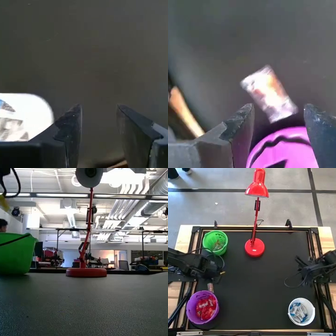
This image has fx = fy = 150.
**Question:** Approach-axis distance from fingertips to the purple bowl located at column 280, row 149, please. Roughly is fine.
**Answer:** 4 centimeters

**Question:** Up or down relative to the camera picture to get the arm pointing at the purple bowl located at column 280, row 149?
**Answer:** down

